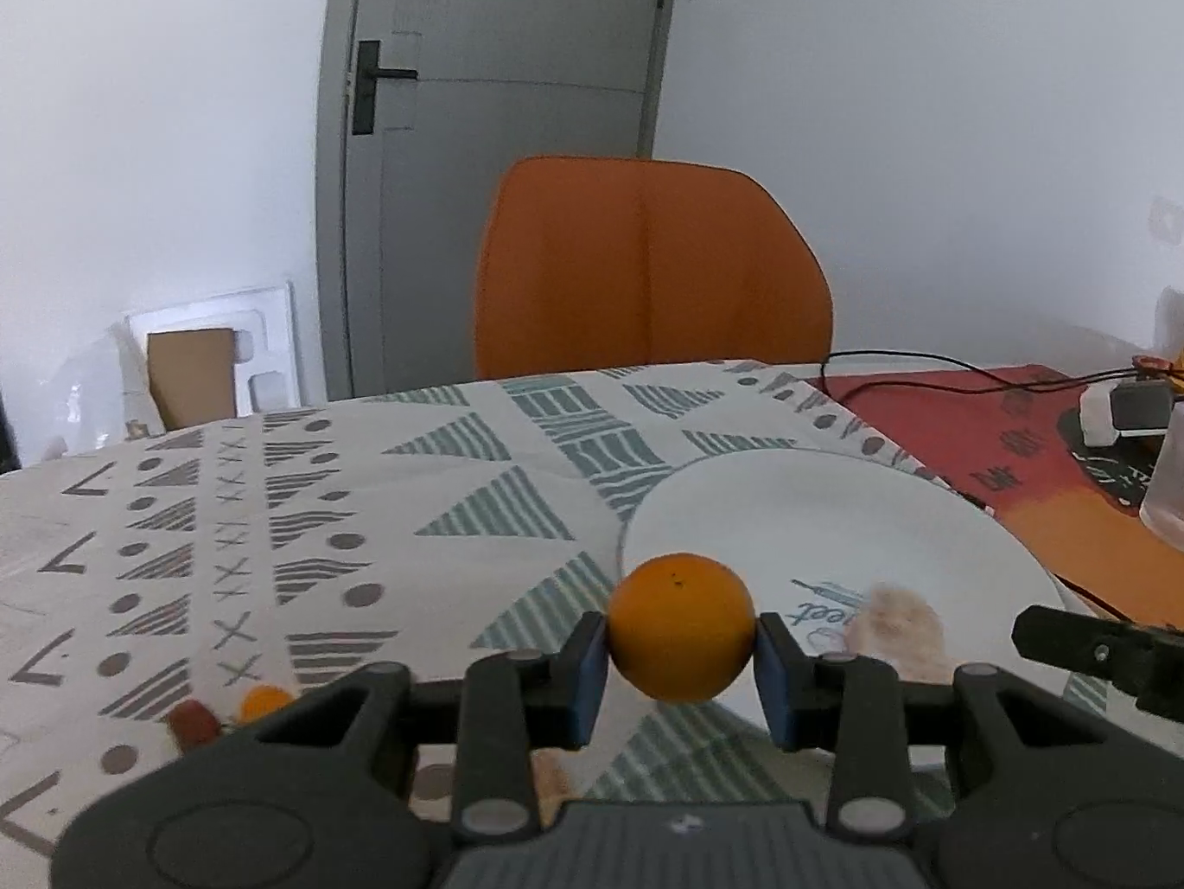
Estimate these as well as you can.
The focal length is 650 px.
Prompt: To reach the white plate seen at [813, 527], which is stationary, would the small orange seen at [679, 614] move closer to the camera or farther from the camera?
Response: Farther

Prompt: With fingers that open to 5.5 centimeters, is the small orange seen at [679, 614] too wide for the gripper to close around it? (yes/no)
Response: No

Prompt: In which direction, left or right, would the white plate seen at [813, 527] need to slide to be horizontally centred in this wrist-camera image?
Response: Left

